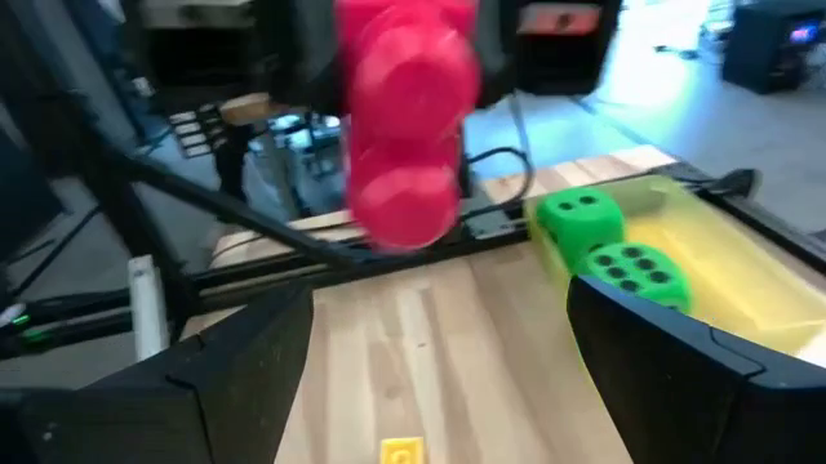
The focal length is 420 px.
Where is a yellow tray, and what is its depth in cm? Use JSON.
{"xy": [755, 300], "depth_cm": 42.6}
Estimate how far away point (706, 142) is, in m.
2.329
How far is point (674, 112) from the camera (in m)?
2.698
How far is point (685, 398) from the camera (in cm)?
6.9
